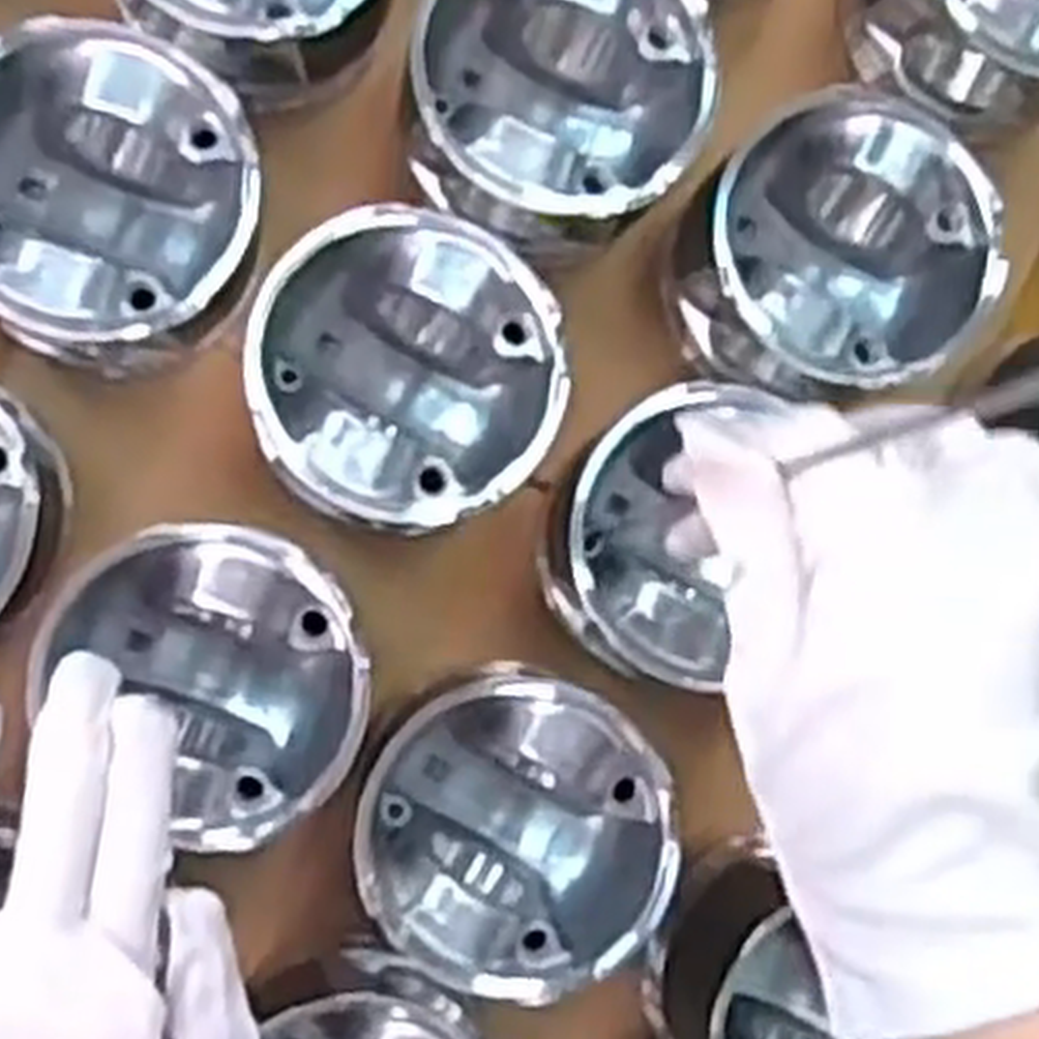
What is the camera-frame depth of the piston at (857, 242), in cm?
52.4
